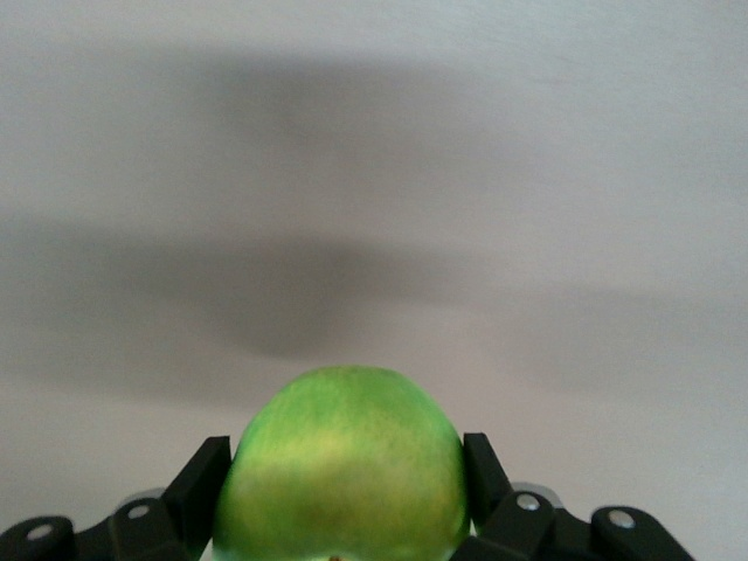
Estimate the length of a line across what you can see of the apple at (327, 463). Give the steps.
Real span ~ 6.7 cm
Endpoints: (233, 463), (462, 463)
Apparent span = 462 - 233 = 229 px
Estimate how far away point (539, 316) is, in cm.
28.7
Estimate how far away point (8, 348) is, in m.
0.333
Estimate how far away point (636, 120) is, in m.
0.228
